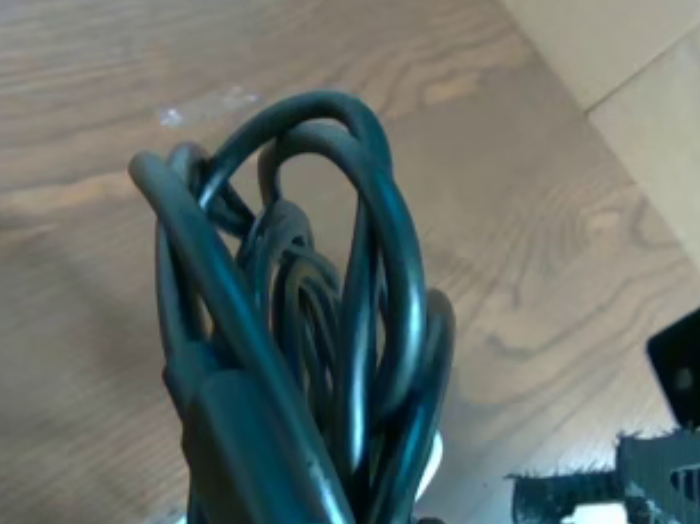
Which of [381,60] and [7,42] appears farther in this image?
[381,60]

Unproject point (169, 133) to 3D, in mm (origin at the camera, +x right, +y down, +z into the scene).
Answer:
(-105, -75, 439)

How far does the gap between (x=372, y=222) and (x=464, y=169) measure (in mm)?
533

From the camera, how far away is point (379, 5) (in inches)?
26.76

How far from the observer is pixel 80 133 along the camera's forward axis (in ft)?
1.313

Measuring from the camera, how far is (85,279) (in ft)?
1.171

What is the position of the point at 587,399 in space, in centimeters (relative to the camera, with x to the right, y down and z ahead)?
(18.2, 10.6, 55.9)

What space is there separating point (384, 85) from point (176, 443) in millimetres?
371

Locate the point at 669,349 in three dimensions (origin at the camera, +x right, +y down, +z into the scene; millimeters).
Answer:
(124, 34, 282)

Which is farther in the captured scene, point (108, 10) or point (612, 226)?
point (612, 226)

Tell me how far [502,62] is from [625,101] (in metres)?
0.156

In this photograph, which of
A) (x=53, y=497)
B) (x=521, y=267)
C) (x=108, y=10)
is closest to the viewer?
(x=53, y=497)

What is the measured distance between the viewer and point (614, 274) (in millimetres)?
690

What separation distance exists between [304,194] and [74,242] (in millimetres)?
163

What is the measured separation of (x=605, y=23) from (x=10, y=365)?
722 millimetres

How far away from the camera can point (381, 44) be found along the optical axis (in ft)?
2.116

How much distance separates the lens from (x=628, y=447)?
0.194 metres

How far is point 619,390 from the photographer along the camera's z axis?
23.32 inches

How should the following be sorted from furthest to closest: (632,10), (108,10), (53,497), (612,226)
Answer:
(632,10)
(612,226)
(108,10)
(53,497)

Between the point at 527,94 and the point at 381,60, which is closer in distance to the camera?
the point at 381,60

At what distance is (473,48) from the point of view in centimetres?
75.5

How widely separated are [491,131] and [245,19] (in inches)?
10.15

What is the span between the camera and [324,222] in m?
0.482
